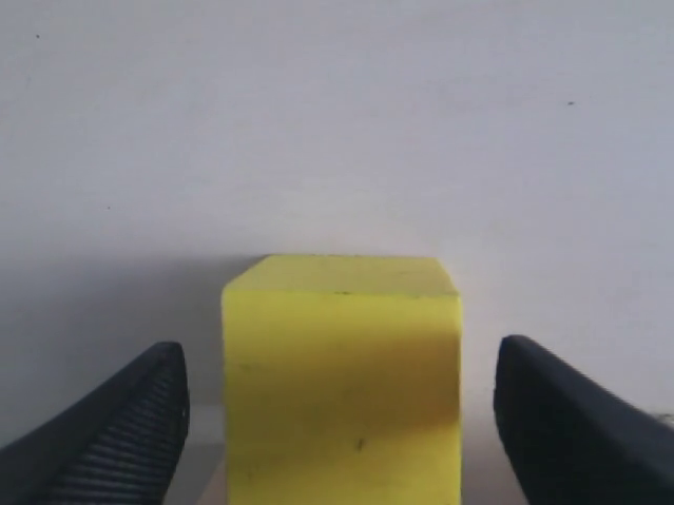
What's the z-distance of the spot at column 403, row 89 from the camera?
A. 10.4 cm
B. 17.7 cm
B
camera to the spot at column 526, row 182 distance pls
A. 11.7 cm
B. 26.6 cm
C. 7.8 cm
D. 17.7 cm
D
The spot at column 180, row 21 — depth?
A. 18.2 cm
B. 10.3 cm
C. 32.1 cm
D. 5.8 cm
A
